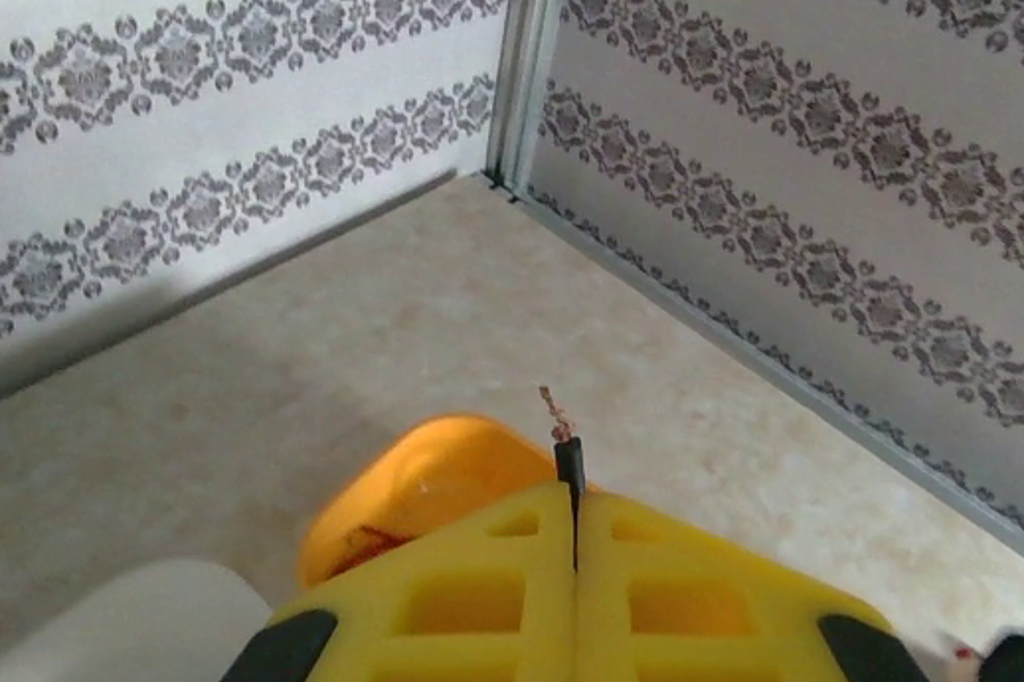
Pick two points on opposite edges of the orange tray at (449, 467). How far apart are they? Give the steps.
Real size ≈ 13.7 cm
Opposite edges: (309, 530), (521, 435)
Size in the image = √((521 − 309)² + (530 − 435)²) = 232 px
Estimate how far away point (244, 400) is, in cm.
56.1
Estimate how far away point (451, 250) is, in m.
0.728
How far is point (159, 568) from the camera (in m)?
0.399
